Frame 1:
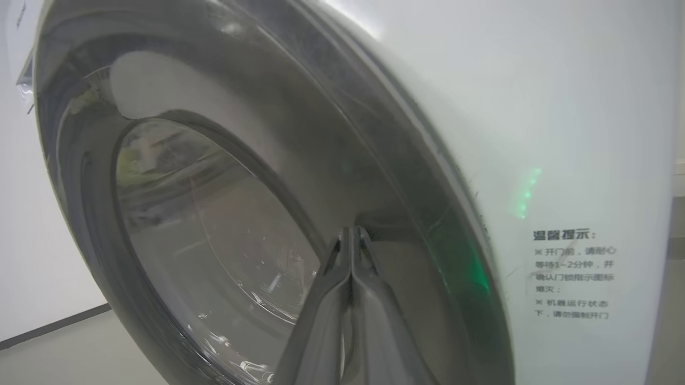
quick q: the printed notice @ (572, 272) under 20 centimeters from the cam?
yes
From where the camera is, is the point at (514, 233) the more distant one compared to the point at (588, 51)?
yes
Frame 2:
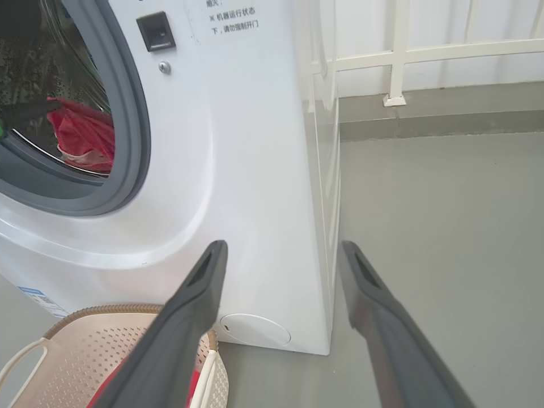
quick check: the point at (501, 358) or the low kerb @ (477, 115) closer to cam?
the point at (501, 358)
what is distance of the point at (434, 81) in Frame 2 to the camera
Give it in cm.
88 centimeters
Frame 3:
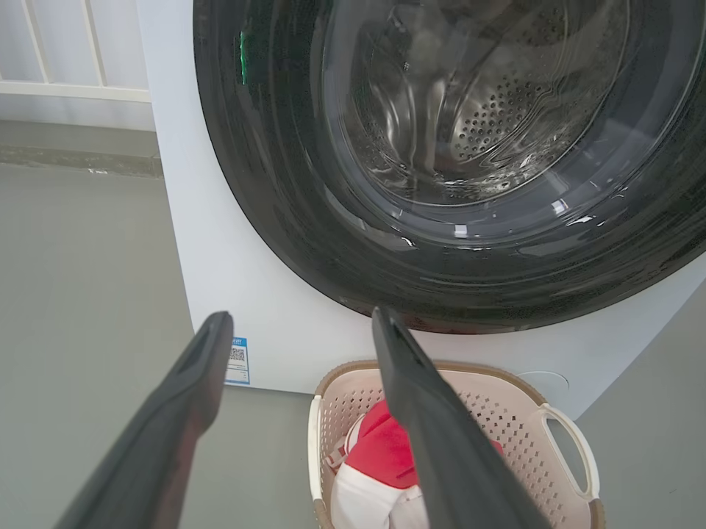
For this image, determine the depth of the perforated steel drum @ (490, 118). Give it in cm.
33 centimeters
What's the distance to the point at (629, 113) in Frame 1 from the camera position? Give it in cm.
7 centimeters
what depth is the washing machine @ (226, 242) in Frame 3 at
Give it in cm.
36 centimeters
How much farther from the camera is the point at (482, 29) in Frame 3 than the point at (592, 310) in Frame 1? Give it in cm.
19 centimeters
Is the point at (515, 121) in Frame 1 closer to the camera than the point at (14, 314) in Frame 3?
yes
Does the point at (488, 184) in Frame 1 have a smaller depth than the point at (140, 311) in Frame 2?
yes
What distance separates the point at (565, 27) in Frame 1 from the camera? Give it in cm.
7 centimeters
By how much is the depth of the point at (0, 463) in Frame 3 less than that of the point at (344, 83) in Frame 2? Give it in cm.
51 centimeters
